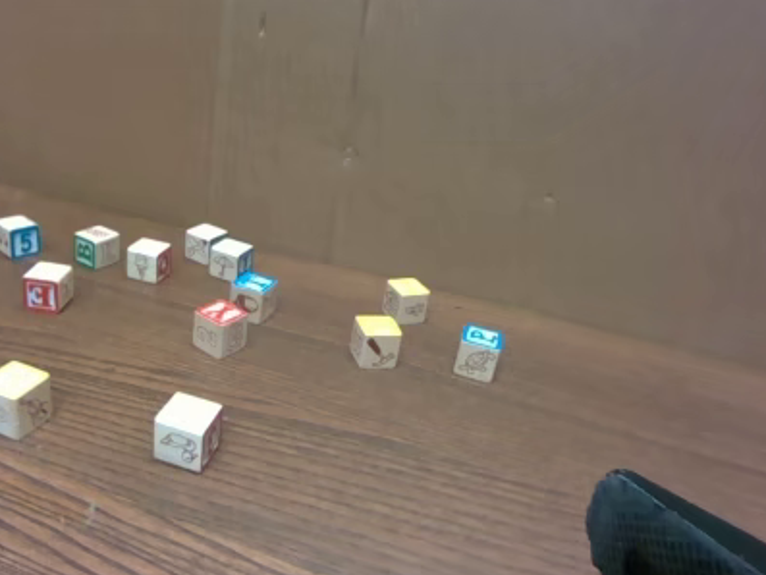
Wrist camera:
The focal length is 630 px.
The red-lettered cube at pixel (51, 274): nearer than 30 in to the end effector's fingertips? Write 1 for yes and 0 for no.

1

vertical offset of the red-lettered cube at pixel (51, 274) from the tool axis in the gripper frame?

down 5.5 in

